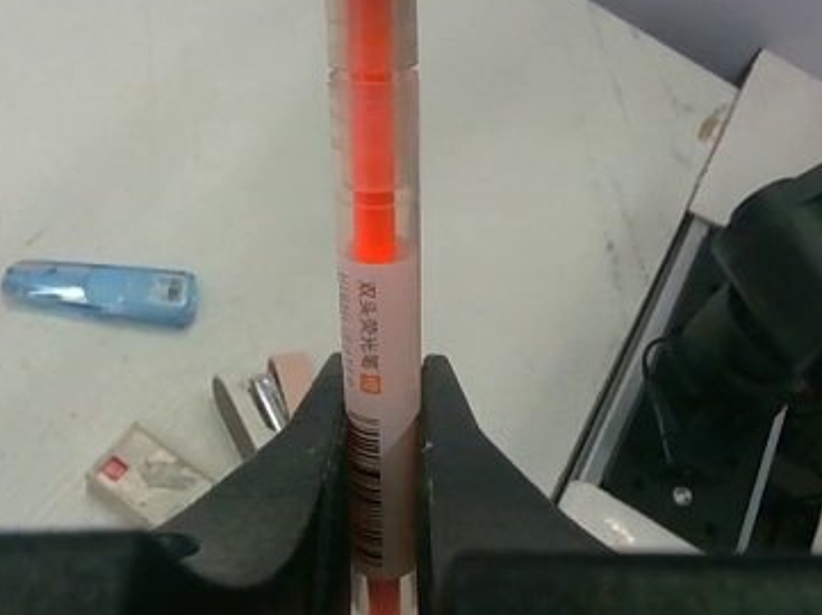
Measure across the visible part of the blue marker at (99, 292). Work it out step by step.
Real size ≈ 8.5 cm
Opposite edges: (2, 285), (197, 300)
Size in pixels = √((197 - 2)² + (300 - 285)²) = 196 px
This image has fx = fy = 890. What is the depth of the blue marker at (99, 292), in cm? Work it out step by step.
Distance = focal length × real size / size in pixels = 890 × 8.5 / 196 = 38.6 cm
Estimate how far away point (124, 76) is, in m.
0.489
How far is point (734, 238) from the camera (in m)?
0.384
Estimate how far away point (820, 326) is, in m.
0.357
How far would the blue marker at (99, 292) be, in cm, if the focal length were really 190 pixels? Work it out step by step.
Distance = focal length × real size / size in pixels = 190 × 8.5 / 196 = 8.2 cm
